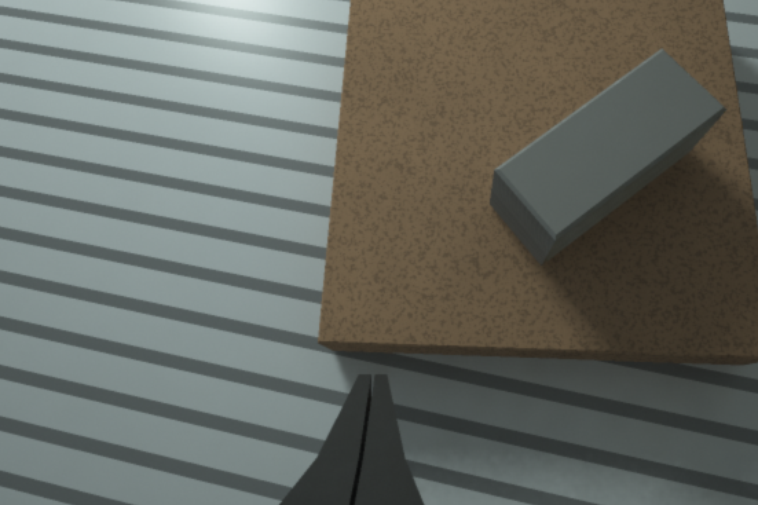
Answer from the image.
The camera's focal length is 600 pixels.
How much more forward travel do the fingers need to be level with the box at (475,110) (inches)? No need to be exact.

5

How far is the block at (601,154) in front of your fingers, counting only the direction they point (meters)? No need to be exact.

0.06

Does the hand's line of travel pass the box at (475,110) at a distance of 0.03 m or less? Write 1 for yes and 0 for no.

0

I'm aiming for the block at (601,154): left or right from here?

right

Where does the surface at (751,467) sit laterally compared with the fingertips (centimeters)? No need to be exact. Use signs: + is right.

14

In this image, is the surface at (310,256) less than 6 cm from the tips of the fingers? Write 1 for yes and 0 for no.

0

